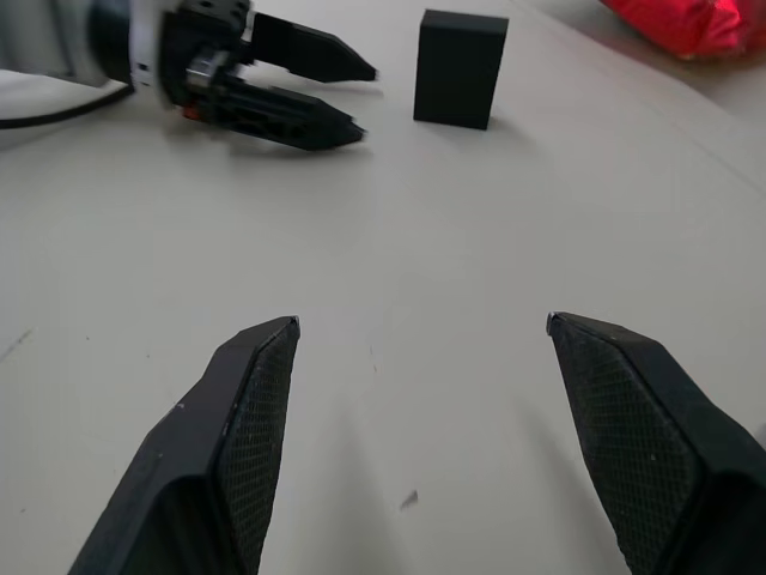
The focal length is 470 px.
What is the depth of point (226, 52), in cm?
23.9
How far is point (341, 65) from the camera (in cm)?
29.2
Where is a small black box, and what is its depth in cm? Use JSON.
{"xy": [461, 44], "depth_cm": 24.7}
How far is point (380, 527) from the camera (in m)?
0.135
